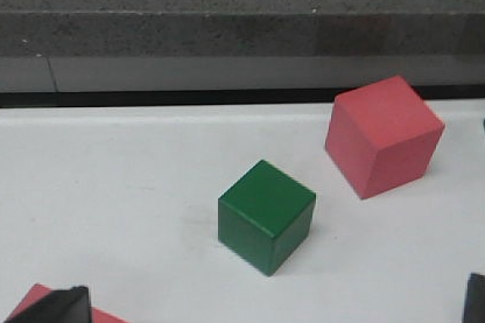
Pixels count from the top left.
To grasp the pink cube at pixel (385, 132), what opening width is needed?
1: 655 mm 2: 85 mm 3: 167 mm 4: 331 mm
2

